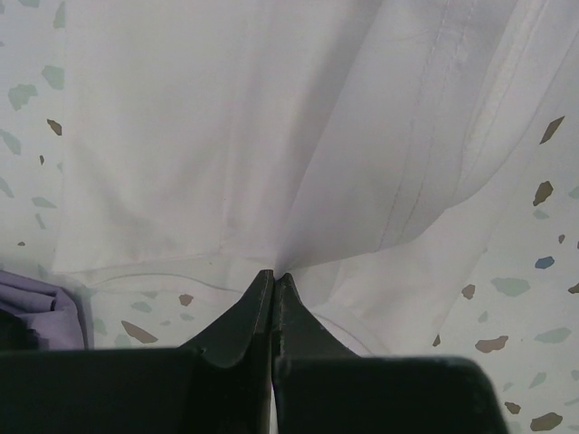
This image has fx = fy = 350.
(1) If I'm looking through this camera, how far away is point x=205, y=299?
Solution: 229 millimetres
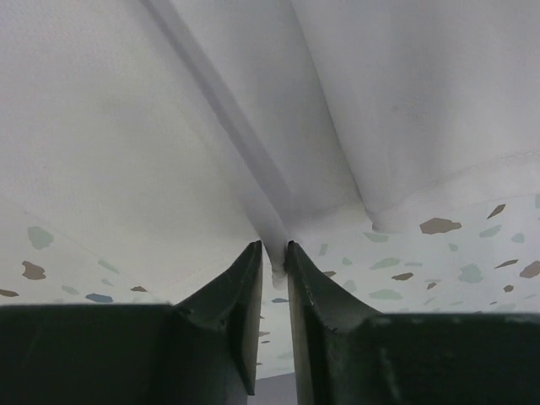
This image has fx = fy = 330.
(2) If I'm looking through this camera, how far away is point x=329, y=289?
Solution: 88 millimetres
